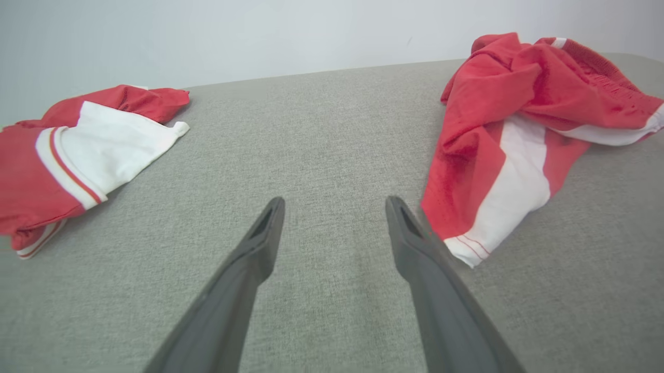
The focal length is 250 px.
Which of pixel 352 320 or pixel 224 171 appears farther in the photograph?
pixel 224 171

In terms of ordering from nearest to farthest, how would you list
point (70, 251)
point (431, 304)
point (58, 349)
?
point (431, 304), point (58, 349), point (70, 251)

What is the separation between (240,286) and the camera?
7.0cm

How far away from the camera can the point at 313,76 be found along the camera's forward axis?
384mm

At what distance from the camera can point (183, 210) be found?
20.4 centimetres

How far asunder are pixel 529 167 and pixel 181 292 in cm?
24.9

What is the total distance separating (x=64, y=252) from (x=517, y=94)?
1.211 ft

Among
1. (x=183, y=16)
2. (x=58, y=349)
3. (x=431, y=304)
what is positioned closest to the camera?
(x=431, y=304)

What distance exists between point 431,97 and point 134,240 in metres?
0.328

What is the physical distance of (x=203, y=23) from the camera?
50.2 cm

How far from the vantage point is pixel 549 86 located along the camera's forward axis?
0.632 ft

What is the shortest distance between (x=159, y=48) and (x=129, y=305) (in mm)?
582

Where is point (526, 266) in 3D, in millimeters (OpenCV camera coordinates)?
(126, 44, 161)

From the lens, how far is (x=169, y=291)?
163 millimetres

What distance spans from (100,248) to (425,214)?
0.245 meters

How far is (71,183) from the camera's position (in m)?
0.203

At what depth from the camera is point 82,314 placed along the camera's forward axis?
0.155 meters

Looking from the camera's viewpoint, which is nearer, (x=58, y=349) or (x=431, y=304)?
(x=431, y=304)

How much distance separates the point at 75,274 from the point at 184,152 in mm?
137

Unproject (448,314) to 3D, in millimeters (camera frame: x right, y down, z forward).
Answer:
(29, 30, 63)

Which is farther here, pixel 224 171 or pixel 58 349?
pixel 224 171

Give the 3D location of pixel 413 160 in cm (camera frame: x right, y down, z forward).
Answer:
(7.0, -3.3, 22.2)

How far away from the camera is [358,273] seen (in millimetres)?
163
